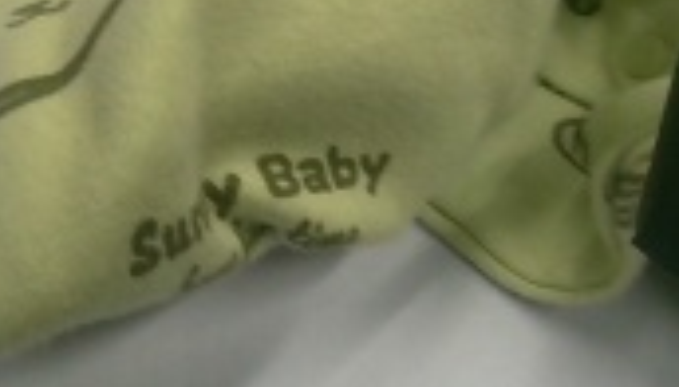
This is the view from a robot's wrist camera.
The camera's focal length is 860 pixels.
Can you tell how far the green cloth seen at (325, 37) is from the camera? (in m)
0.11 m
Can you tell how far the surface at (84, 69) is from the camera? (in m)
0.10 m
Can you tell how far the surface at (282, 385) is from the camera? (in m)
0.13 m
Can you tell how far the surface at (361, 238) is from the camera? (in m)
0.13 m
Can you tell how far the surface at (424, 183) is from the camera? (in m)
0.13 m
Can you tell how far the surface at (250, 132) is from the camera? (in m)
0.11 m
